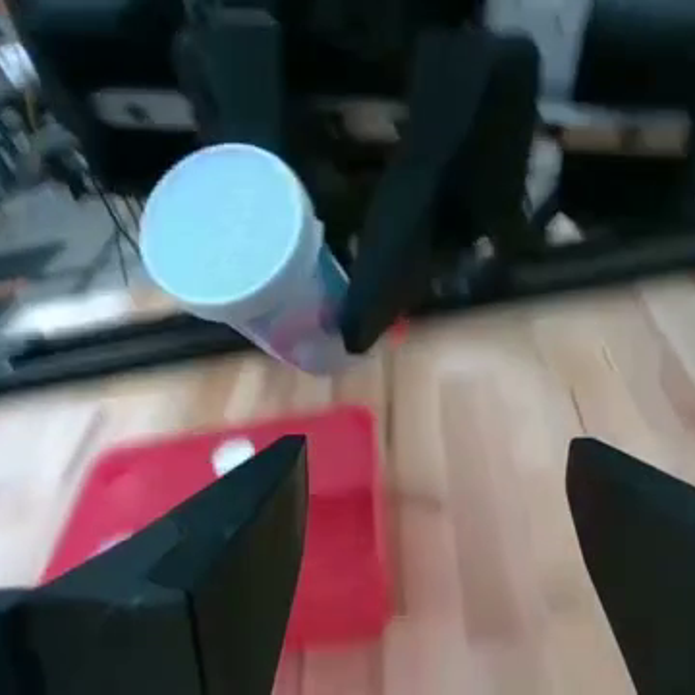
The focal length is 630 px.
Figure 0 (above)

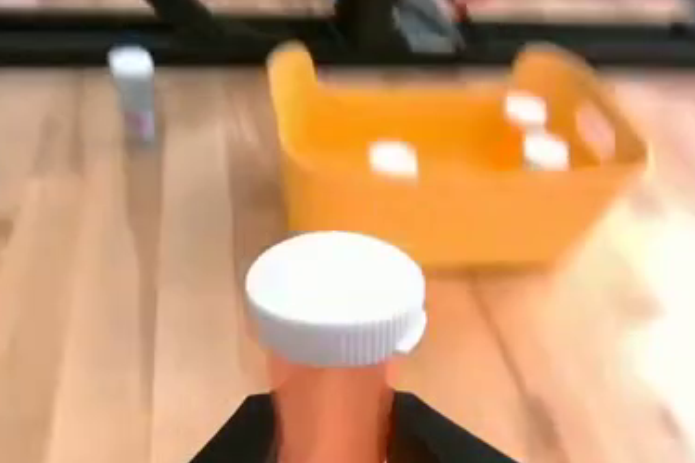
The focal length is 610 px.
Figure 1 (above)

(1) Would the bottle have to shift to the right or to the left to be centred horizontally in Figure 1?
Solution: right
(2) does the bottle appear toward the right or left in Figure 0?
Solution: left
